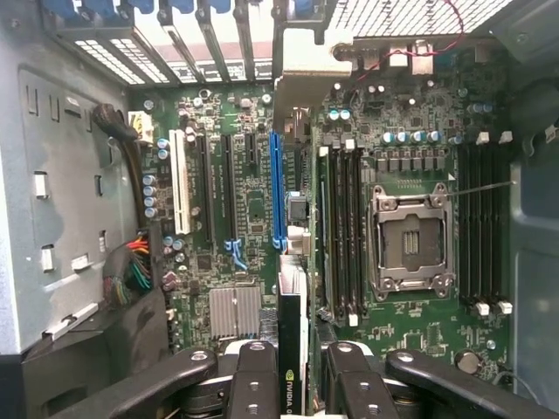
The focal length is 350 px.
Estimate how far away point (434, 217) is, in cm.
30.1
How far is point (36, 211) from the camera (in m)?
0.17
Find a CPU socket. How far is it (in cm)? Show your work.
Position in the image: (410, 226)
Edge pixels: (409, 195), (411, 290)
Span in the image = sqrt((411 - 409)^2 + (290 - 195)^2) = 95 px
Physical span ≈ 8.3 cm
Depth = focal length * physical span / span in the image = 350 * 8.3 / 95 = 30.6 cm
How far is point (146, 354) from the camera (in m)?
0.23
